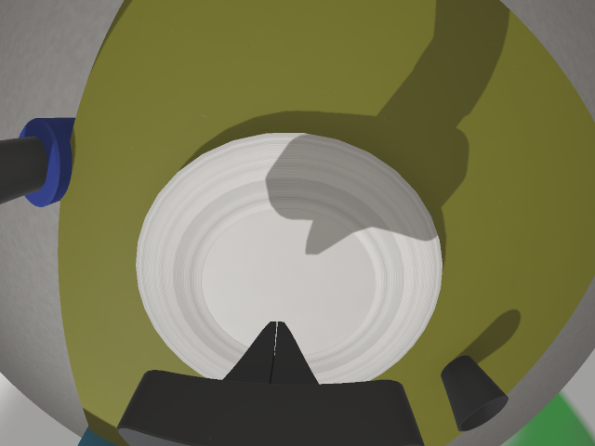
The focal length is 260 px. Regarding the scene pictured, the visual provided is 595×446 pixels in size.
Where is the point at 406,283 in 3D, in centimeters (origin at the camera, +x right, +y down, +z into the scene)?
(9.3, 5.2, 20.7)

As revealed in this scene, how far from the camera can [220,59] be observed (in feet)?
0.537

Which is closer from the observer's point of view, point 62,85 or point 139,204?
point 139,204

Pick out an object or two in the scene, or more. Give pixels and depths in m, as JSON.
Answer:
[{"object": "cup", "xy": [471, 393], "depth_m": 0.200}, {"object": "plate", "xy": [290, 256], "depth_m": 0.207}]

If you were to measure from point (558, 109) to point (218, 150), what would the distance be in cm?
34.3

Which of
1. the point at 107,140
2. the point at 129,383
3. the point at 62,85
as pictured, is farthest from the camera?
the point at 62,85

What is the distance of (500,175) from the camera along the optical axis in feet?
0.625

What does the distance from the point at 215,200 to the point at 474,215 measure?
0.724ft

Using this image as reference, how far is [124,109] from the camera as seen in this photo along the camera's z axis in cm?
17.1

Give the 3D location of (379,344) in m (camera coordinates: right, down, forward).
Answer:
(0.079, 0.116, 0.227)

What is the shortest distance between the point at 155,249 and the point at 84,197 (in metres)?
0.100

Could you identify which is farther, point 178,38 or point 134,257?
point 134,257

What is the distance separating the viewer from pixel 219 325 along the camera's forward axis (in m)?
0.228

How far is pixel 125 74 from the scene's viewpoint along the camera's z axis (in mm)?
162

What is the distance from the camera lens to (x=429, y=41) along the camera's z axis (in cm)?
15.8

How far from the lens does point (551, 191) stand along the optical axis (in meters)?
0.195

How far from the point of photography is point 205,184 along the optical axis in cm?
17.6

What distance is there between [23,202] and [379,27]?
1.865 m
